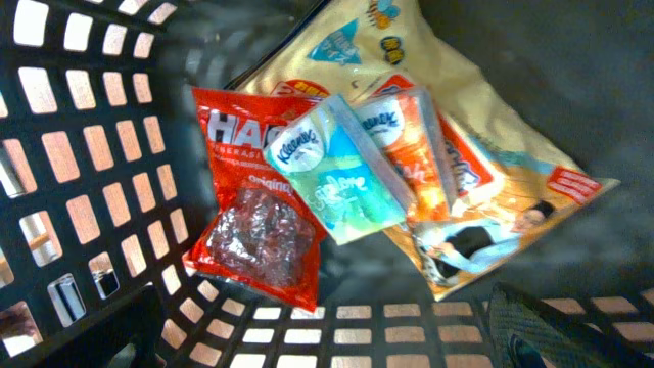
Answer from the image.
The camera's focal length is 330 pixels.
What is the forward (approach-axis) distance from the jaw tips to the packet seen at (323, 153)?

Roughly 93 mm

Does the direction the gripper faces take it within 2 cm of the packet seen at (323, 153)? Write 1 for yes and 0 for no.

1

